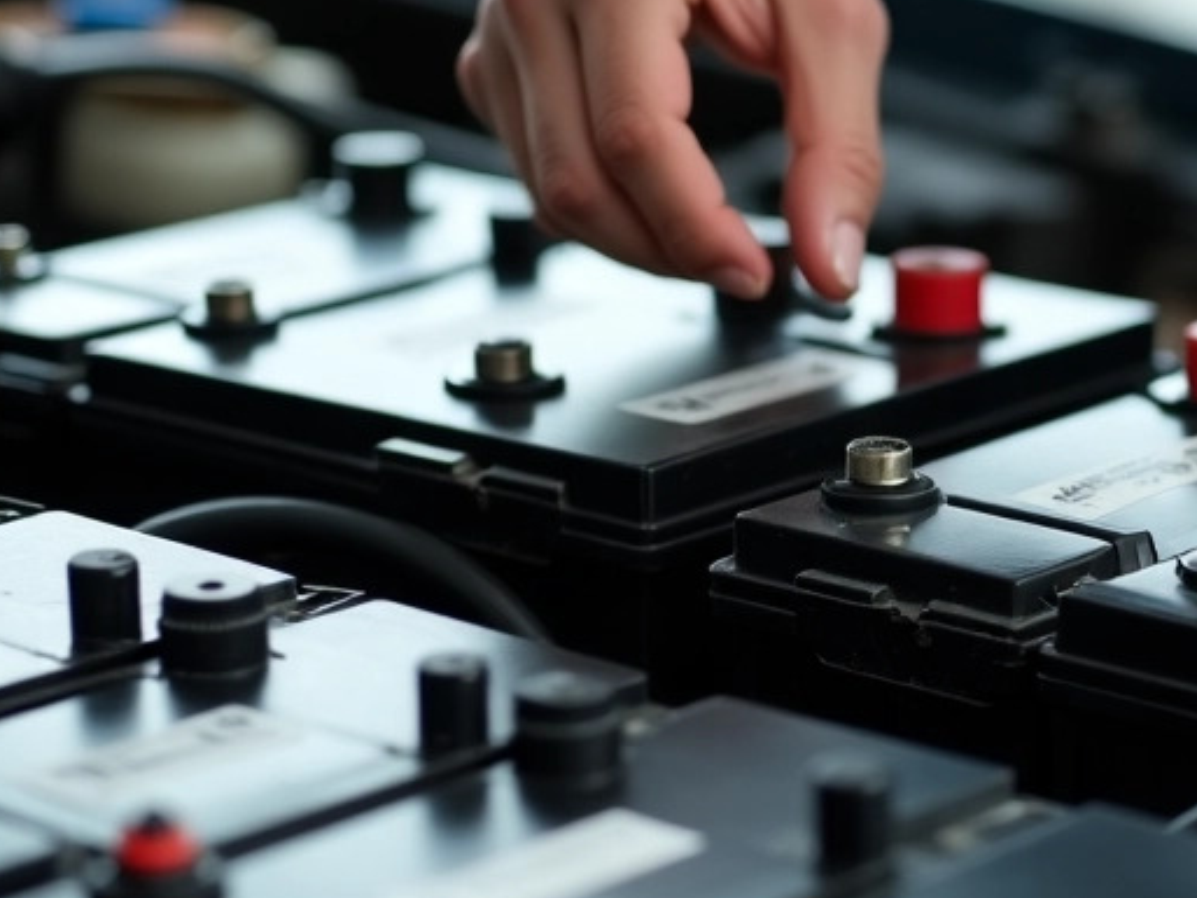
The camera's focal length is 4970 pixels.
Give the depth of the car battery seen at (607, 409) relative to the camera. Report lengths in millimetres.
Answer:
1125 millimetres
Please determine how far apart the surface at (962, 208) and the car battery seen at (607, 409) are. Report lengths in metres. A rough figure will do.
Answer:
0.35 metres
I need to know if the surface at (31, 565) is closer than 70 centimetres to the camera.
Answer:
Nope
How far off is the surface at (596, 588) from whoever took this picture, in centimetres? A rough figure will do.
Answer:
109 centimetres
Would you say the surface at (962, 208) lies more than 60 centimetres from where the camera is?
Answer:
Yep
